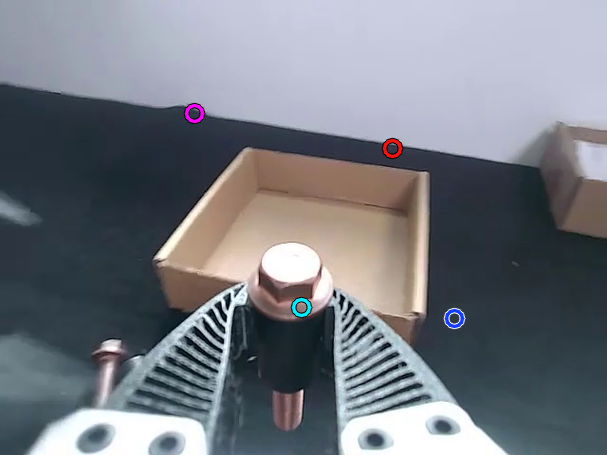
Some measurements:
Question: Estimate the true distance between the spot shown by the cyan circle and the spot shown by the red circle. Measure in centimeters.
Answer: 39 cm.

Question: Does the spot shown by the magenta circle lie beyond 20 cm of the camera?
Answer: Yes.

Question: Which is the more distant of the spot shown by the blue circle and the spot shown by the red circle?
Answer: The spot shown by the red circle.

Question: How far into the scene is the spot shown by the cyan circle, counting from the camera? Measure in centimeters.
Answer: 11 cm.

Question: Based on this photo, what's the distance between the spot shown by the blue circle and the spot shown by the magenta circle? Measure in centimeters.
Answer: 39 cm.

